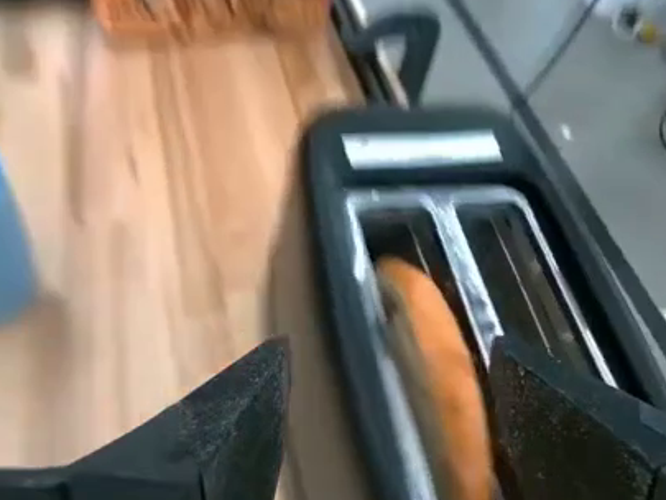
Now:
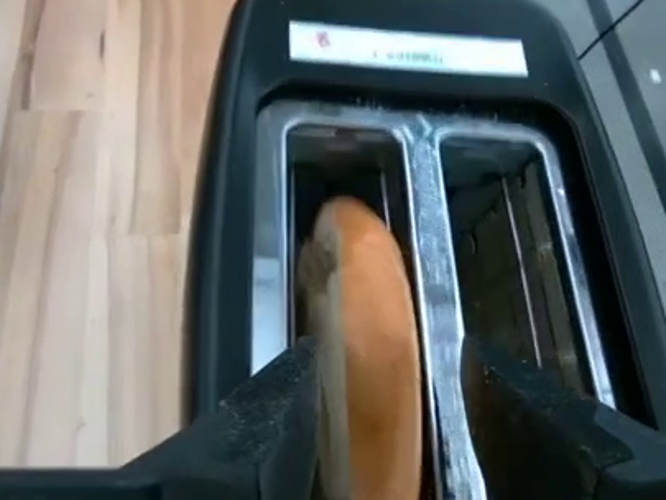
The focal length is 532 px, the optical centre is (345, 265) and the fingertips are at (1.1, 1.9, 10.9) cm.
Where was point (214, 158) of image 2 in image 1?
[319, 250]
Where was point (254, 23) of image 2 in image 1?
[319, 151]
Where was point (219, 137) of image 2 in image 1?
[318, 232]
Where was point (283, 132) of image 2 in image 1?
[356, 218]
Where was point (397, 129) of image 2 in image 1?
[426, 204]
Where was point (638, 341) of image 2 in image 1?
[625, 343]
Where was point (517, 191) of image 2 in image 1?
[506, 233]
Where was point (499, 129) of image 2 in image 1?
[489, 195]
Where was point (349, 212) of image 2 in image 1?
[396, 268]
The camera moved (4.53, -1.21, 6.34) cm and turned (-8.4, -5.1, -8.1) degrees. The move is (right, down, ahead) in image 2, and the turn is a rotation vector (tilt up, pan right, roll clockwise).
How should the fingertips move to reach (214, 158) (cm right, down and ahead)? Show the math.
Match in image 1: (319, 250)
Lens distortion: small
With the camera's turn undone = (319, 250) rotated by (8.4, 5.1, 8.1) degrees = (374, 171)
Shift in x = 374 - 214 = 160 px
Pixels from centre = 374 - 345 = 29 px
Depth = (focal length × move right - pixels from centre × move ahead) / shift = (532 × 4.53 - 29 × 6.34) / 160 = (2409.96 - 183.86) / 160 = 2226.1 / 160 = 13.9 cm
Right of the camera = (x - centre x) × depth / focal length = (214 - 345) × 13.9 / 532 = -3.4 cm
Down from the camera = (y - centre y) × depth / focal length = (158 - 265) × 13.9 / 532 = -2.8 cm
From the fingertips = (right, down, depth) - fingertips = (-3.4, -2.8, 13.9) - (1.1, 1.9, 10.9) = (-4.5, -4.7, 3.0) cm
If I closed now, would that point be between the fingertips? no
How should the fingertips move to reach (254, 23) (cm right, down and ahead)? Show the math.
Match in image 1: (319, 151)
Lens distortion: small
With the camera's turn undone = (319, 151) rotated by (8.4, 5.1, 8.1) degrees = (389, 67)
Shift in x = 389 - 254 = 135 px
Pixels from centre = 389 - 345 = 44 px
Depth = (focal length × move right - pixels from centre × move ahead) / shift = (532 × 4.53 - 44 × 6.34) / 135 = (2409.96 - 278.96) / 135 = 2131 / 135 = 15.8 cm
Right of the camera = (x - centre x) × depth / focal length = (254 - 345) × 15.8 / 532 = -2.7 cm
Down from the camera = (y - centre y) × depth / focal length = (23 - 265) × 15.8 / 532 = -7.2 cm
From the fingertips = (right, down, depth) - fingertips = (-2.7, -7.2, 15.8) - (1.1, 1.9, 10.9) = (-3.8, -9.1, 4.9) cm
If I closed now, would that point be between the fingertips? no
